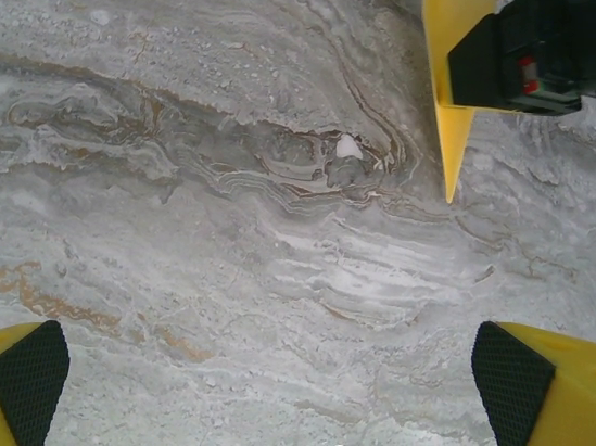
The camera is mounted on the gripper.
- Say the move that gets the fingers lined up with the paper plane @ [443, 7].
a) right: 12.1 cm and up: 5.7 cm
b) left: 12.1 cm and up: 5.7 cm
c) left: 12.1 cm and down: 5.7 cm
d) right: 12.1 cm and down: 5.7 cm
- a
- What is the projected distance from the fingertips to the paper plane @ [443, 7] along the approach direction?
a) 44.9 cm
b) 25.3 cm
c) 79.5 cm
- b
